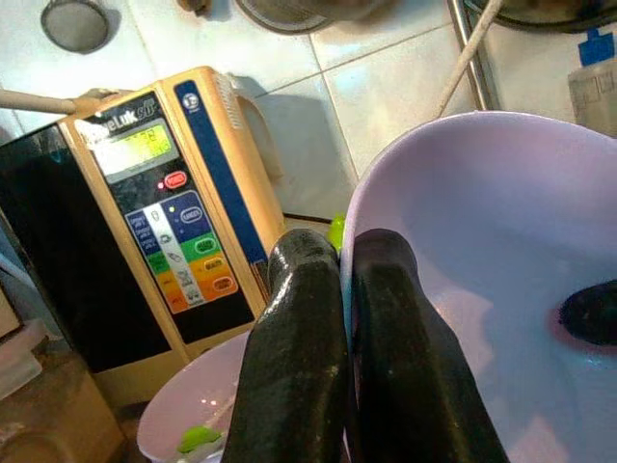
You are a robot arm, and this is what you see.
<question>The bowl at (481,242) is less than 6 cm from camera, true?
A: Yes
B: No</question>
<answer>B</answer>
<question>Can you estimate how far the bowl at (481,242) is from the spot at (132,107)?
A: 14.8 cm
B: 29.4 cm
C: 7.4 cm
D: 3.7 cm</question>
<answer>B</answer>
<question>I want to know how far the spot at (598,363) is from the camera.
A: 27.2 cm
B: 13.7 cm</question>
<answer>B</answer>
<question>How far away from the viewer does the spot at (184,374) sit?
A: 16.6 cm
B: 58.0 cm
C: 31.1 cm</question>
<answer>C</answer>
<question>Is it the spot at (264,346) or the spot at (132,107) that's closer to the camera?
A: the spot at (264,346)
B: the spot at (132,107)</question>
<answer>A</answer>
<question>What distance is the spot at (408,214) from the camera at?
A: 6.2 cm
B: 27.4 cm
C: 13.0 cm</question>
<answer>C</answer>
<question>Compute the norm of the vector from the spot at (184,374) to the spot at (408,214).
A: 18.2 cm
B: 25.5 cm</question>
<answer>B</answer>
<question>What's the extra depth of the spot at (215,161) beyond the spot at (377,284)?
A: 25.5 cm
B: 51.4 cm
C: 103.4 cm</question>
<answer>A</answer>
